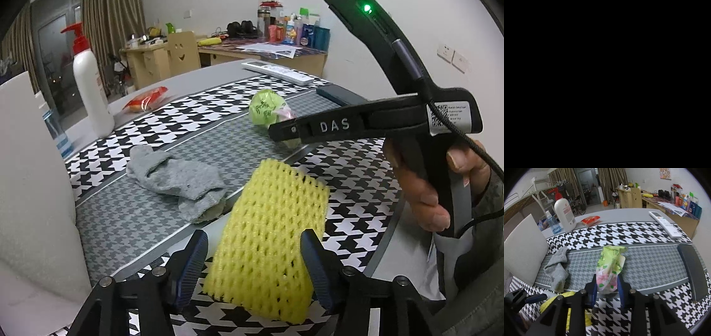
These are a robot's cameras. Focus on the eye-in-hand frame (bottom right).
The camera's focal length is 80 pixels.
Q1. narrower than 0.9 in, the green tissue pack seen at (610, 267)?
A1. No

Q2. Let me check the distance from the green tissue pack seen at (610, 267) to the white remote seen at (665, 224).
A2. 9.9 in

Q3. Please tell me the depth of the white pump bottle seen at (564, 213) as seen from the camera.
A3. 9.1 in

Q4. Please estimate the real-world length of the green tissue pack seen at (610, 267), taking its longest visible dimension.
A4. 3.0 in

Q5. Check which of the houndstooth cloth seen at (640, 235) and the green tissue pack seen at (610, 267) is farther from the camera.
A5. The houndstooth cloth

